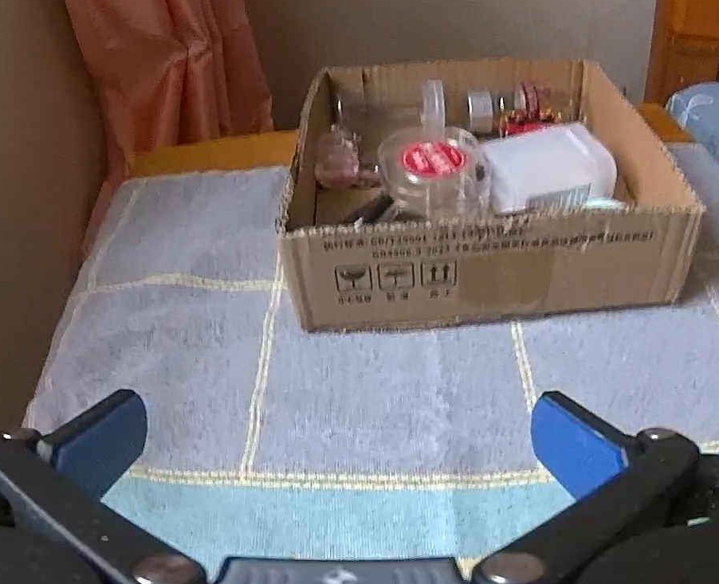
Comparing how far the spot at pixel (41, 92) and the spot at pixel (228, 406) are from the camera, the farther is the spot at pixel (41, 92).
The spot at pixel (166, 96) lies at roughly 73.7 cm from the camera.
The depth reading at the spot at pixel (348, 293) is 34.5 cm.
